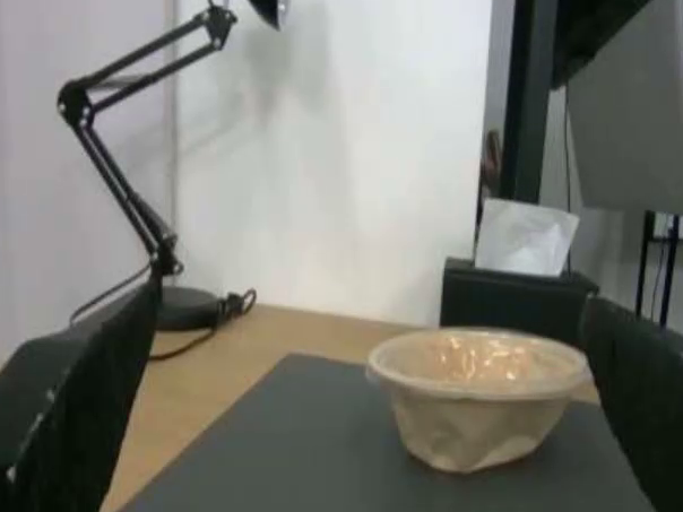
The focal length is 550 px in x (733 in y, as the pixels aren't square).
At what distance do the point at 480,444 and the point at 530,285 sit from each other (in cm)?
32.5

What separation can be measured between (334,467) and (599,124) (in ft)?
5.93

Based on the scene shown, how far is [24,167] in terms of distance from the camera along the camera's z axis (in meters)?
1.03

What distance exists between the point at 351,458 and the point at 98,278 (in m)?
0.72

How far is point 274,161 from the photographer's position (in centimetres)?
95.3

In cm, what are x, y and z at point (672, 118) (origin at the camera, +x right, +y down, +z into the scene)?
(99.0, -30.7, 169.7)

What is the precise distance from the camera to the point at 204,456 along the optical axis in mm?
454

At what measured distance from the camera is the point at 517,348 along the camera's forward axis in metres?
0.54

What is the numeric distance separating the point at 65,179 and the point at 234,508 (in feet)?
2.62

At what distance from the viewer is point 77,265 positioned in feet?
3.35

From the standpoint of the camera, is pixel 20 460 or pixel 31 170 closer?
pixel 20 460

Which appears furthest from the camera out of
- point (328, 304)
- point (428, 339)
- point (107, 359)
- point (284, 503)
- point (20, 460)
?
point (328, 304)

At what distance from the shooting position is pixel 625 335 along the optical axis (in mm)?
112

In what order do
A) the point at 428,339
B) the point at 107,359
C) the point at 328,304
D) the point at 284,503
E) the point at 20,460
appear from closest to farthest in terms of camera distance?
1. the point at 20,460
2. the point at 107,359
3. the point at 284,503
4. the point at 428,339
5. the point at 328,304

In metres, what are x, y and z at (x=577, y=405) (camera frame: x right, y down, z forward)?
(0.270, 0.129, 0.627)

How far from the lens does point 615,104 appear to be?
1.87 metres

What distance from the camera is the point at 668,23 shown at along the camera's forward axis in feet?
5.33

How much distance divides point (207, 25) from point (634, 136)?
154.6 cm

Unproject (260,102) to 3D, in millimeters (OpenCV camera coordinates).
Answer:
(-138, -195, 952)

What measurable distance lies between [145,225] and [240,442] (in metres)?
0.42

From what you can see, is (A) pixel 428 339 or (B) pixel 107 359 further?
(A) pixel 428 339

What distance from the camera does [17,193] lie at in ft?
3.40

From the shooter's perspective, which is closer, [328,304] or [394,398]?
[394,398]
